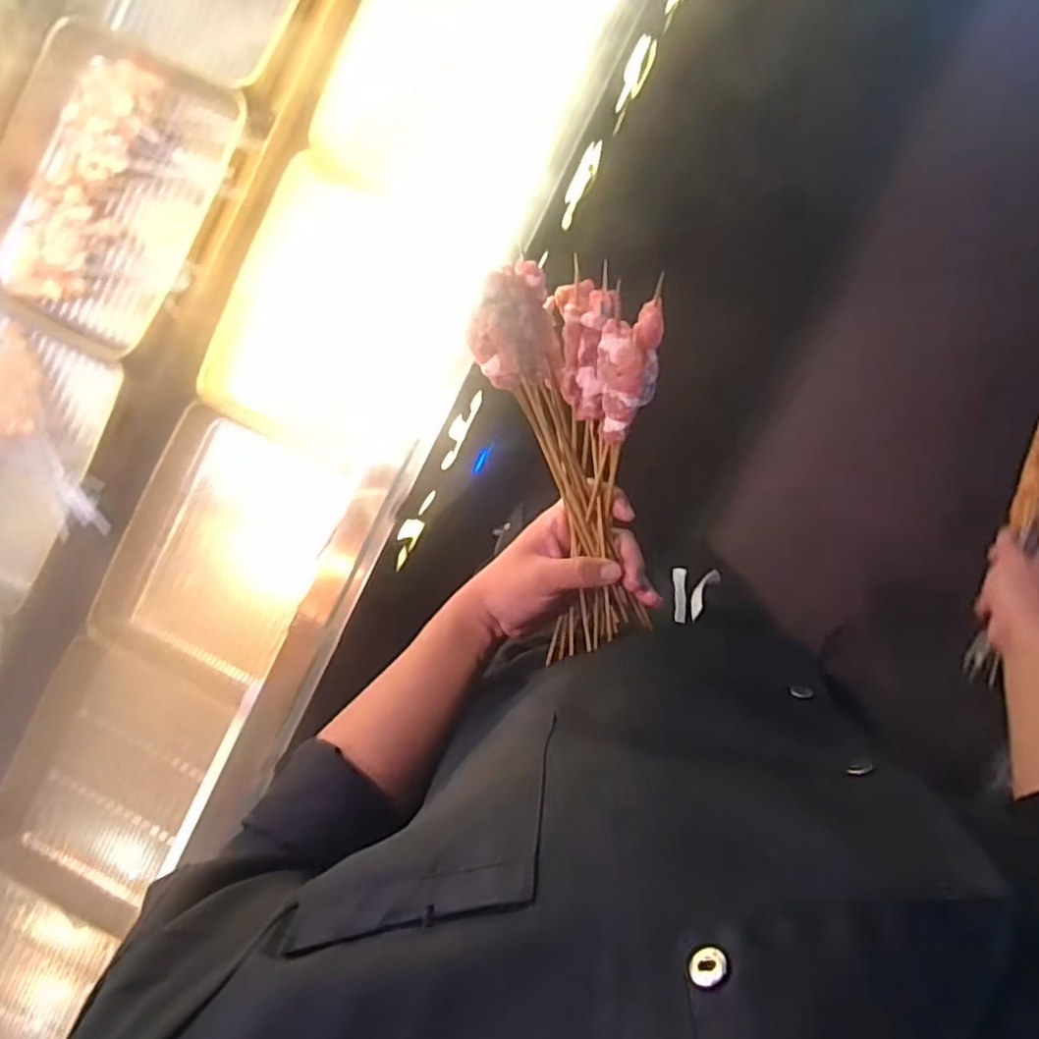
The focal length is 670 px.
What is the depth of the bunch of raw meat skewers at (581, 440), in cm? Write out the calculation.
Edges: (576, 268), (555, 663)
Actual size ≈ 28.3 cm
Size in pixels = √((576 - 555)² + (663 - 268)²) = 396 px
Depth = focal length × actual size / size in pixels = 670 × 28.3 / 396 = 47.9 cm
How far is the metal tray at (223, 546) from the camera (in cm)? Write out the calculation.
Edges: (274, 442), (172, 652)
Actual size ≈ 32.8 cm
Size in pixels = √((274 - 172)² + (652 - 442)²) = 233 px
Depth = focal length × actual size / size in pixels = 670 × 32.8 / 233 = 94.3 cm
